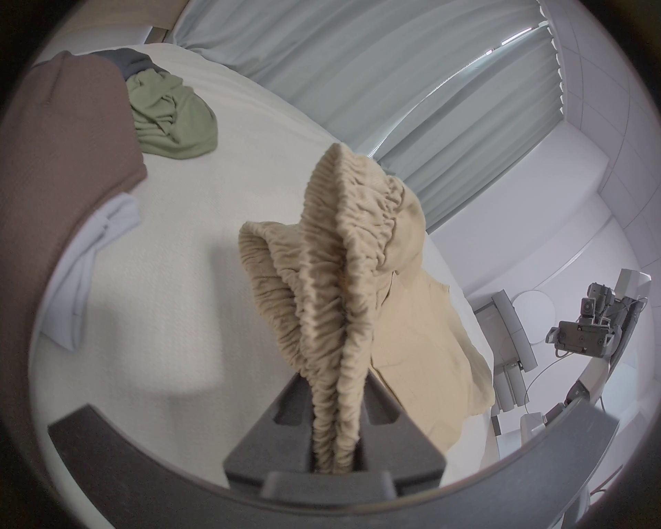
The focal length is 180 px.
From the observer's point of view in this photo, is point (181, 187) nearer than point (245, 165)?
Yes

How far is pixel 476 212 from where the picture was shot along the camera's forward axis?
161.9 centimetres

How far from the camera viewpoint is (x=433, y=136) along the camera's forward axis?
103.3 centimetres

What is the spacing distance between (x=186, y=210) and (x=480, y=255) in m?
2.305

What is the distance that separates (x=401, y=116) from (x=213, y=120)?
4.250 feet

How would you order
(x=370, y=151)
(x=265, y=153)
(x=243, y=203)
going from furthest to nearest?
(x=370, y=151) > (x=265, y=153) > (x=243, y=203)

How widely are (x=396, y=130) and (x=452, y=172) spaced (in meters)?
0.772

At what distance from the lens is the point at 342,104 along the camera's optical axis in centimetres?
82.8

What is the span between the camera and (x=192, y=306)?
7.4 centimetres

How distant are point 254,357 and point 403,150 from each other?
4.968 feet

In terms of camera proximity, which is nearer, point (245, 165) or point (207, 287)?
point (207, 287)

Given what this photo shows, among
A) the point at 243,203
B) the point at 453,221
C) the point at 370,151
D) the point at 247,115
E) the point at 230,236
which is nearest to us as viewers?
the point at 230,236

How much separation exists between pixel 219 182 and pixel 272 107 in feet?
1.597

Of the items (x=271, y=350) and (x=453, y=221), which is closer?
(x=271, y=350)

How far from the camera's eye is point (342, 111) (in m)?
0.864

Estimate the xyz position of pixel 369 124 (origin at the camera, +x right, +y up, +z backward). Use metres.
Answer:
(0.255, 0.911, -0.958)

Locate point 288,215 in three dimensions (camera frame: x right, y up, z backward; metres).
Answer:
(-0.040, 0.048, -0.165)

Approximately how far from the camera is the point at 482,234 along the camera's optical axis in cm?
157.8

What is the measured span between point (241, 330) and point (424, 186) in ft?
6.073

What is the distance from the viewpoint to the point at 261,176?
17.0 cm

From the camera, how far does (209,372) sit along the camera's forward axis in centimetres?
6.3

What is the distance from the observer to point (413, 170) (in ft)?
4.328

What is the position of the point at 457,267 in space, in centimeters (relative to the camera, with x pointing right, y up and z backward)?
(143.6, -2.2, -176.4)
